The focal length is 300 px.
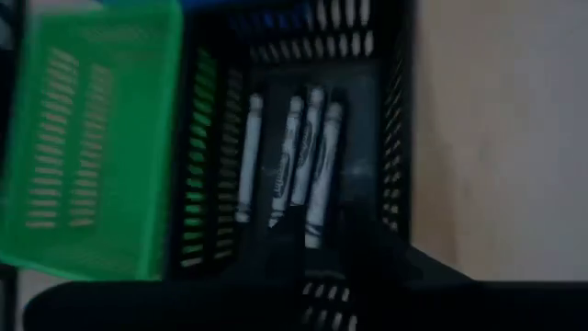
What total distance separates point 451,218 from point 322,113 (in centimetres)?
8.9

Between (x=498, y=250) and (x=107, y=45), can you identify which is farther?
(x=107, y=45)

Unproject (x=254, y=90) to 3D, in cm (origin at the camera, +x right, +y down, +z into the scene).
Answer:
(-2.5, -4.9, 19.1)

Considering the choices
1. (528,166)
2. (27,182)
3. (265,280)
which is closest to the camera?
(265,280)

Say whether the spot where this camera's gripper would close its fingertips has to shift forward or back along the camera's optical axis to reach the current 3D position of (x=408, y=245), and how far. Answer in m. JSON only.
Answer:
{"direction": "back", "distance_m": 0.034}

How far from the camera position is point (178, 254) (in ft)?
0.488

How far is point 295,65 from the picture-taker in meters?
0.184

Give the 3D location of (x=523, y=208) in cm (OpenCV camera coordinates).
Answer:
(11.2, 2.0, 14.5)

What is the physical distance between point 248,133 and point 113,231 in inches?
4.99

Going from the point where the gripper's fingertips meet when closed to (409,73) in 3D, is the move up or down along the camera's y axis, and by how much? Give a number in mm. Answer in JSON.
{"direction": "up", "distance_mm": 56}

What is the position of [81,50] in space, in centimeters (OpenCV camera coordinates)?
(-14.4, -7.9, 20.0)

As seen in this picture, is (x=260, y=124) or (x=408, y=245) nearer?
(x=408, y=245)

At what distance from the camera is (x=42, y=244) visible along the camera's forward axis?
0.187 meters

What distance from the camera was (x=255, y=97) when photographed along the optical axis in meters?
0.187

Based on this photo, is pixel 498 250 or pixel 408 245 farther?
pixel 498 250

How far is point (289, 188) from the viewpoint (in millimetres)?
173

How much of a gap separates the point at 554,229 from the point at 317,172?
0.117 m

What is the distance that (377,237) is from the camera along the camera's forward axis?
7.9 centimetres

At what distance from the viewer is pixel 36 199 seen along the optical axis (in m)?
0.188

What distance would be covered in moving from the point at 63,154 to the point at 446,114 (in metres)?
0.243

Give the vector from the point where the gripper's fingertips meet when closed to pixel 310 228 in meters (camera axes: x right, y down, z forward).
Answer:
(-0.002, 0.015, 0.055)

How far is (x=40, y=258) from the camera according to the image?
0.172 metres

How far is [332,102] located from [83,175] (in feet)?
0.598

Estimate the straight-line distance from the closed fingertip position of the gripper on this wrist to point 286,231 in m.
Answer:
0.028

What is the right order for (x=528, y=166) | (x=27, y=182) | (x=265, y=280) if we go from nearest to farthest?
(x=265, y=280) < (x=528, y=166) < (x=27, y=182)

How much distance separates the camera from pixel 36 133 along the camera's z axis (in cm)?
18.7

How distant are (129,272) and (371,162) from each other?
149 millimetres
